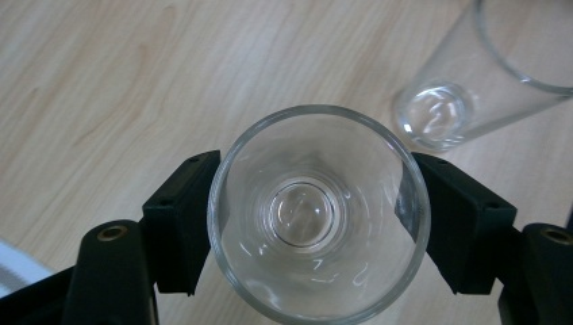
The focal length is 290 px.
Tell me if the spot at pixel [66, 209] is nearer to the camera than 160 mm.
no
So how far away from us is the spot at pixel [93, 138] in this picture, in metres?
0.232 m
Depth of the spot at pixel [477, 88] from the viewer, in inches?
5.5 in
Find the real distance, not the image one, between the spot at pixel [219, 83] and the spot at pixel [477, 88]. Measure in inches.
7.0 in
